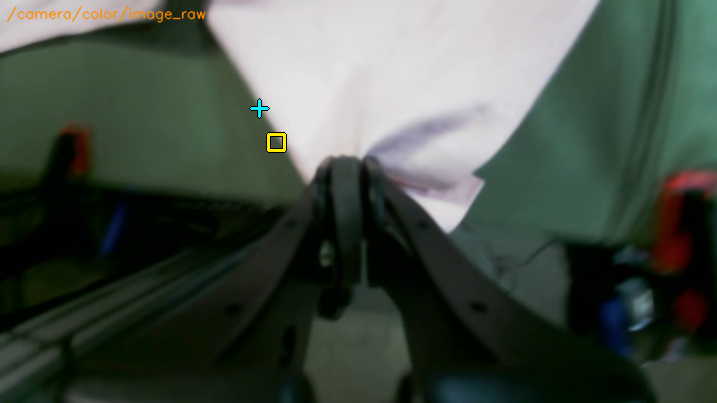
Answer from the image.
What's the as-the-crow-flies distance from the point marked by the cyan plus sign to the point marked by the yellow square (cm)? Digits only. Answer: 2.3
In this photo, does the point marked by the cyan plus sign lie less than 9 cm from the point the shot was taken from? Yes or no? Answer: No
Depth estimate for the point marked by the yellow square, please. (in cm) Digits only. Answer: 19.0
